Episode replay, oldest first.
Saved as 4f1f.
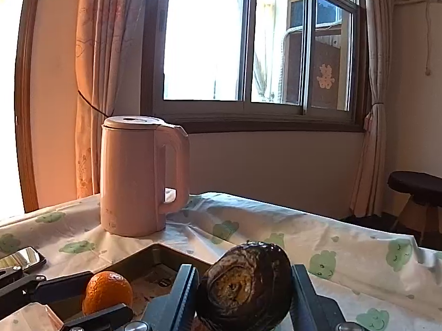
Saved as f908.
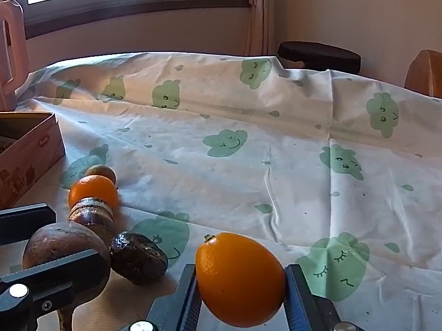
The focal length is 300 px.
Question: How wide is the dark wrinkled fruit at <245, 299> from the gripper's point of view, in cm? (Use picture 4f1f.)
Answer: 4.0 centimetres.

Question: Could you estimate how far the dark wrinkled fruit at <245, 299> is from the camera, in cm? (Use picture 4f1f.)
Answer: 9.8 centimetres.

